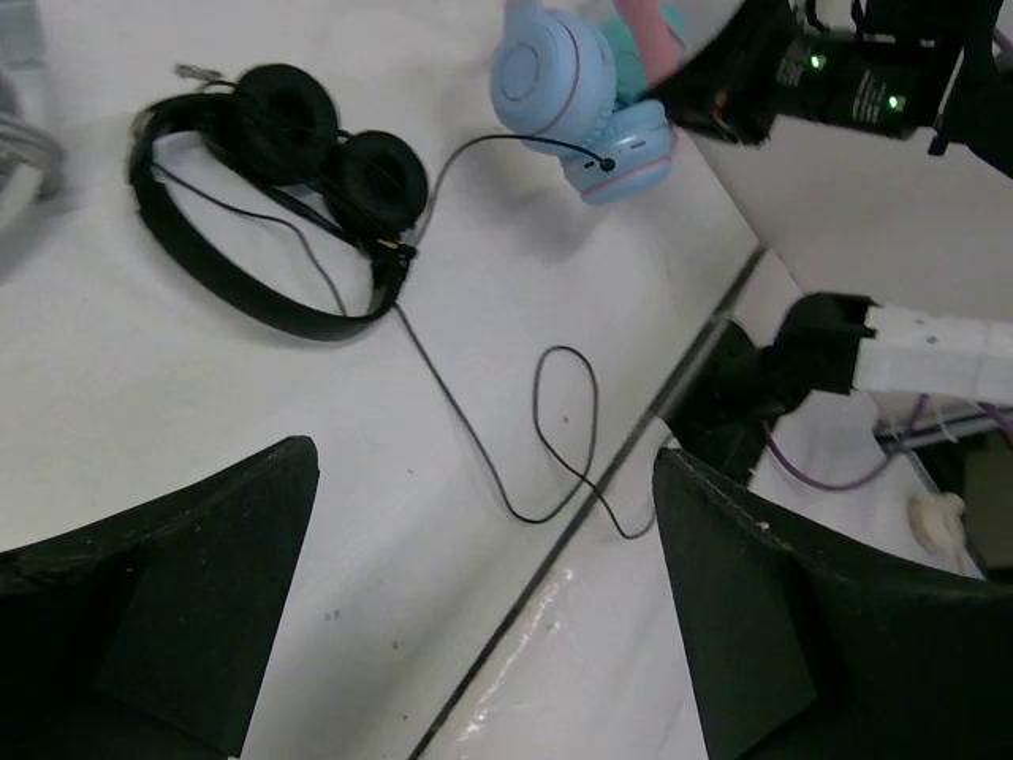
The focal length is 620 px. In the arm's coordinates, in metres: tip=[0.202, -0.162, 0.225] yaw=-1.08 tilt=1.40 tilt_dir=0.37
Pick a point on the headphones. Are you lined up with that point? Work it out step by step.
Headphones: at (273, 127)
Spot straight below the gripper: (242, 578)
Error right in the picture ≈ -0.045 m (as if seen from straight overhead; perspective puts the point's pixel right of the landing spot)
Error up in the picture ≈ 0.242 m
Picture right, in the arm's axes = (cos(yaw), sin(yaw)) = (cos(-1.08), sin(-1.08)) = (0.471, -0.882)
Picture up, in the arm's axes = (-sin(yaw), cos(yaw)) = (0.882, 0.471)
Move = error right × picture right + error up × picture up = -0.045 × (0.471, -0.882) + 0.242 × (0.882, 0.471) = (0.192, 0.154) m
New position = tip + move = (0.202, -0.162) + (0.192, 0.154) = (0.394, -0.008) m
Distance to move = √(0.192² + 0.154²) = 0.246 m
Lined up (within 0.02 m)? 0.246 ≥ 0.02, so no
